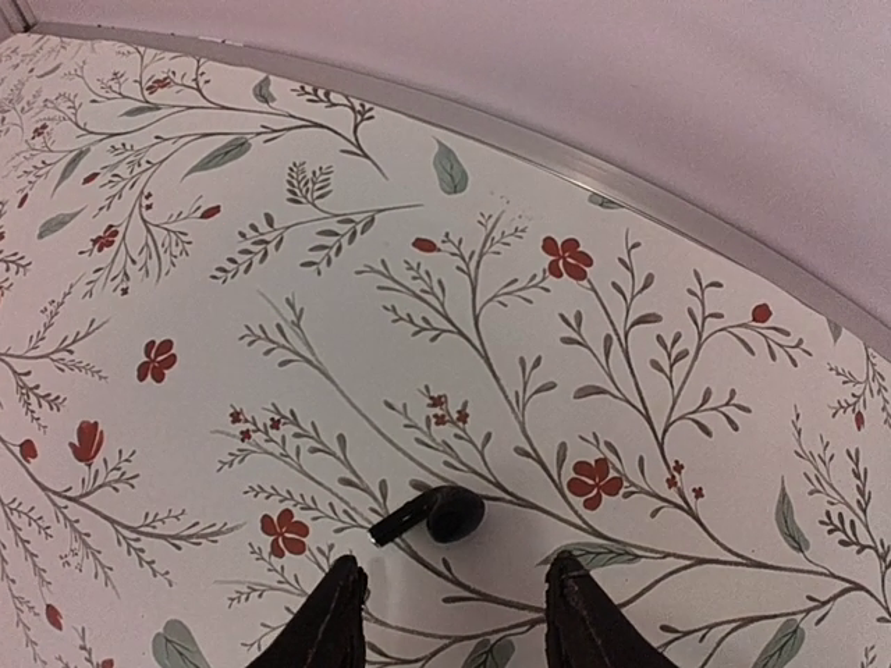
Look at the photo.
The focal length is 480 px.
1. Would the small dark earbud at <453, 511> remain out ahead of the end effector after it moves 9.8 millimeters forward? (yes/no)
Yes.
